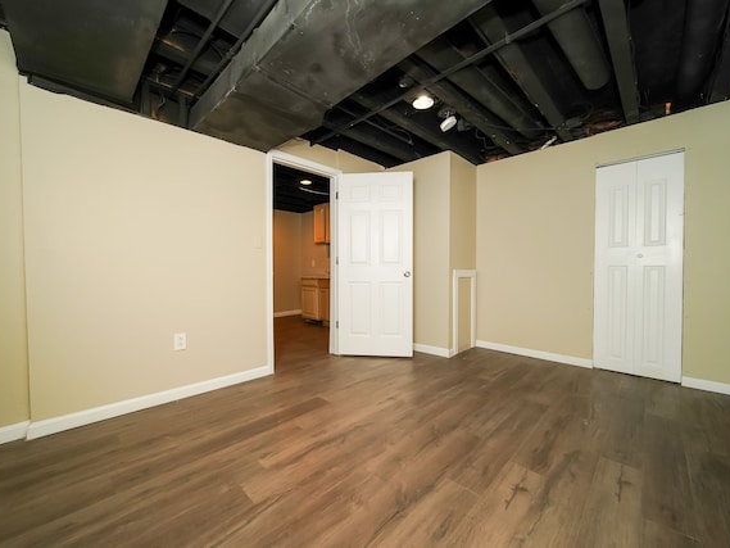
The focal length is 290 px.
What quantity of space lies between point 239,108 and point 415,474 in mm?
2427

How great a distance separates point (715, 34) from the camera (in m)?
1.92

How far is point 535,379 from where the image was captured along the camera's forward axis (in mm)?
2696

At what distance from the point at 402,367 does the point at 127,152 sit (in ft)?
9.43

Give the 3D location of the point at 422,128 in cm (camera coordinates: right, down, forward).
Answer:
(58, -147, 299)

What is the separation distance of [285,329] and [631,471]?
434 centimetres

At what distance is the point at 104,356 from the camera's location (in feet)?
6.19

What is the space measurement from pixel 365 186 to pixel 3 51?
106 inches

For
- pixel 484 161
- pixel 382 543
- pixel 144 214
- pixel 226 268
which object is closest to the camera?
pixel 382 543

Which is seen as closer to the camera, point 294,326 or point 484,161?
point 484,161

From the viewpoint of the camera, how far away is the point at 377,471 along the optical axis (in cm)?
144

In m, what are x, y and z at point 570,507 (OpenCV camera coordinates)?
(0.85, 0.97, 1.25)

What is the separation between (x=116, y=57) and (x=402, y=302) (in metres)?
2.90

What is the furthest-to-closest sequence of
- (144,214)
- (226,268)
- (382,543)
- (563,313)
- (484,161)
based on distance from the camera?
(484,161) > (563,313) > (226,268) > (144,214) > (382,543)

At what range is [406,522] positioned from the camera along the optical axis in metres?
1.15

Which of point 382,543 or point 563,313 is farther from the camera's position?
point 563,313

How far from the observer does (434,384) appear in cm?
254

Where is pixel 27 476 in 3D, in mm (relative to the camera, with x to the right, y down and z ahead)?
(-1634, 980, 1349)

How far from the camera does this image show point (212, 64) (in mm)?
2014

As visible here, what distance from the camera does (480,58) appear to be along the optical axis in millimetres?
2043

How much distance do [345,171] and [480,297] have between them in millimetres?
2270

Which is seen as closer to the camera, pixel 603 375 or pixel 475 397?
pixel 475 397

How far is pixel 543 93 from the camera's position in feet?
7.94
